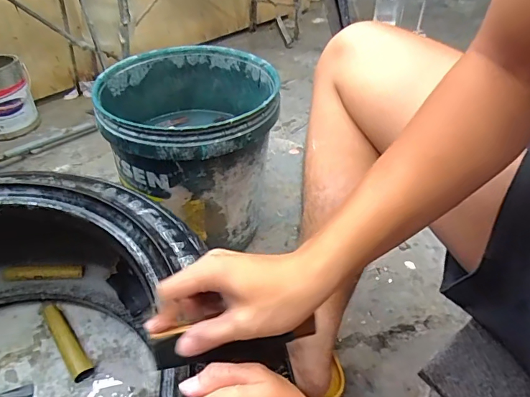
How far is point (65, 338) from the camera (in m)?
0.630
